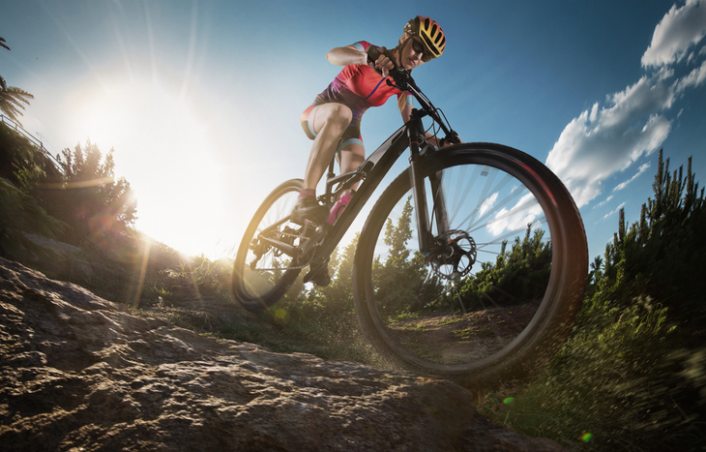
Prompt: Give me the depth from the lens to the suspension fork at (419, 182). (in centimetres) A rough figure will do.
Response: About 118 centimetres.

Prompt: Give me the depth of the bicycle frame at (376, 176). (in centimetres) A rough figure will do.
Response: About 140 centimetres.

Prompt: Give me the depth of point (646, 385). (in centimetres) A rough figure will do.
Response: About 71 centimetres.

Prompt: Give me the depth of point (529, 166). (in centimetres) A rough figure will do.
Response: About 90 centimetres.

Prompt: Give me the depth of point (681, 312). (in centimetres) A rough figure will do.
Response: About 89 centimetres.

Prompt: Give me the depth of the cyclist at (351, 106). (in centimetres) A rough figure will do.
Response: About 173 centimetres.

